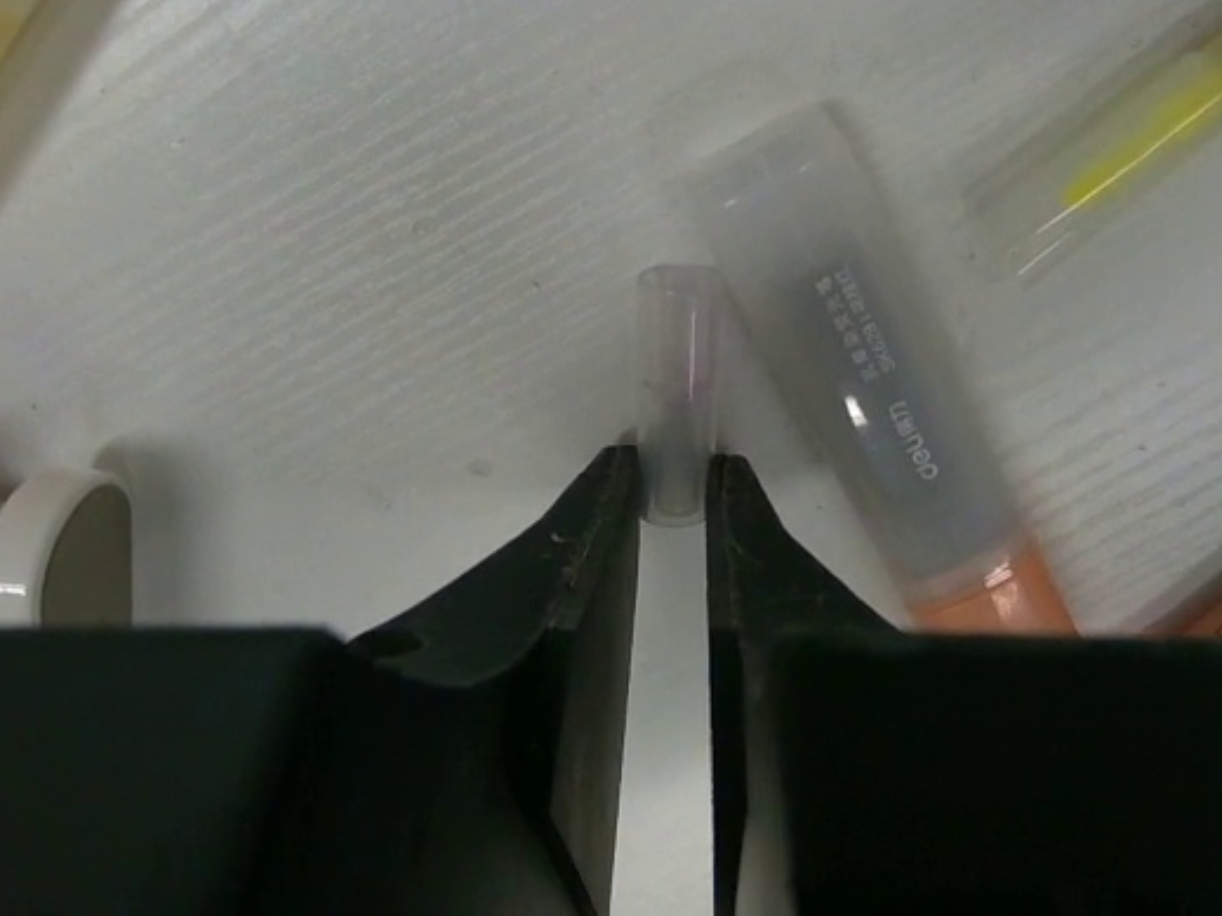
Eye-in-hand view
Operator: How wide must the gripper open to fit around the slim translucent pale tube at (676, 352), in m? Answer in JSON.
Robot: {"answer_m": 0.012}
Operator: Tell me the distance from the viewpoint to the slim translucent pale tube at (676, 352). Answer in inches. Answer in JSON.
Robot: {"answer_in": 5.5}
